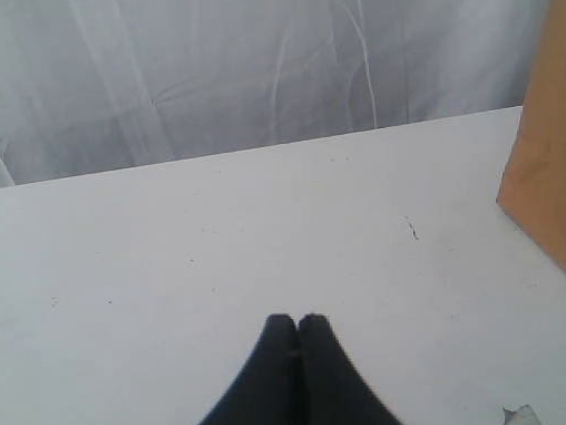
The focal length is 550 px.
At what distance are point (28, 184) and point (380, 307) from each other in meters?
0.571

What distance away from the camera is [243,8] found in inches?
26.82

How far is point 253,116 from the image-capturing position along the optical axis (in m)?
0.759

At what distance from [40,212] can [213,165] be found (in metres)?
0.212

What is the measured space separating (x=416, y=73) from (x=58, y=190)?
490 millimetres

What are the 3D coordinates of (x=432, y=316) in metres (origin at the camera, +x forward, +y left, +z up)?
(0.368, -0.100, -0.069)

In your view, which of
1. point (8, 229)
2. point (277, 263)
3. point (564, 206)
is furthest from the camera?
point (8, 229)

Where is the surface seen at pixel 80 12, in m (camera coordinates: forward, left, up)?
(0.693, 0.253, 0.250)

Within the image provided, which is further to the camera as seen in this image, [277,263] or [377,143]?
[377,143]

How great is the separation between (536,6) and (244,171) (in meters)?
0.398

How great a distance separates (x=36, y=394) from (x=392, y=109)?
0.553 m

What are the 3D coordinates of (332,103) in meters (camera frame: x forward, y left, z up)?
(0.743, -0.067, 0.148)

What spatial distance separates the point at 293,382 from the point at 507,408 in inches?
9.67

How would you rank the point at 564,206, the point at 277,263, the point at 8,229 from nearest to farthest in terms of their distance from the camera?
the point at 564,206, the point at 277,263, the point at 8,229

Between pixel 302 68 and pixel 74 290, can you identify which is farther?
pixel 302 68

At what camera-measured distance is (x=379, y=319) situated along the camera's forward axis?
0.374m

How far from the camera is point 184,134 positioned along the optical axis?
0.778m

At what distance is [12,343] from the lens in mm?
425

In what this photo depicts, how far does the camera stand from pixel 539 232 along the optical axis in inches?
15.75

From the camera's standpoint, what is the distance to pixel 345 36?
0.693m

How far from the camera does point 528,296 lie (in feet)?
1.210

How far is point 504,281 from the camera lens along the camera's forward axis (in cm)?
38.7
